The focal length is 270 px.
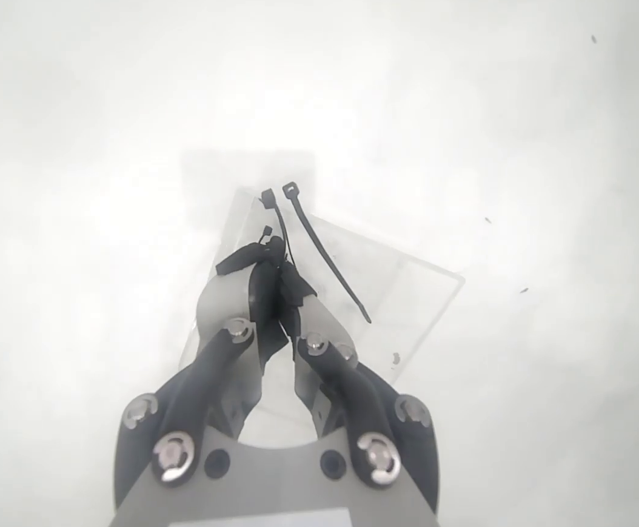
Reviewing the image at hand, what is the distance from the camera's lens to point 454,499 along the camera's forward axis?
0.214 m

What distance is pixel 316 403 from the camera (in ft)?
0.281

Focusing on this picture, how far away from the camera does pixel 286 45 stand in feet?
0.388

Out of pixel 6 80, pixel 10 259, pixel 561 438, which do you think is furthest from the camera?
pixel 561 438

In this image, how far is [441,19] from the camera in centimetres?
12.4

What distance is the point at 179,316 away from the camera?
0.147 metres

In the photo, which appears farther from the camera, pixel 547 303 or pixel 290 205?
pixel 547 303

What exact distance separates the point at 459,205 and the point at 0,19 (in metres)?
0.227

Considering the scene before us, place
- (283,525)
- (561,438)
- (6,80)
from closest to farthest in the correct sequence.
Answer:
(283,525) → (6,80) → (561,438)

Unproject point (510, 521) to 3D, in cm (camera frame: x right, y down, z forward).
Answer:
(14.2, 19.8, 22.6)

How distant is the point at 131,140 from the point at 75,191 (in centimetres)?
4.2

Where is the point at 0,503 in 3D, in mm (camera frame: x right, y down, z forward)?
(-259, 195, 175)

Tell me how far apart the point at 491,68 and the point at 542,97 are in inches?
1.06

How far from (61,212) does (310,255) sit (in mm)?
134

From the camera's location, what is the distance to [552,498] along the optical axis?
0.221m

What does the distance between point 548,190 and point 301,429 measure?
19.5cm

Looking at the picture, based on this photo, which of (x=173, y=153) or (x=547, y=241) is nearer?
(x=173, y=153)

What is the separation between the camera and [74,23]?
10.5 cm

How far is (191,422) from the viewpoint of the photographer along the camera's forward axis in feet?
0.200

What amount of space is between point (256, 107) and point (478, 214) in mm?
121

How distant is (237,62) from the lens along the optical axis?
11.8 centimetres

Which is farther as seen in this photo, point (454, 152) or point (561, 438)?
point (561, 438)

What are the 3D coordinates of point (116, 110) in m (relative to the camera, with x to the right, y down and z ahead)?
(-0.096, -0.072, 0.116)
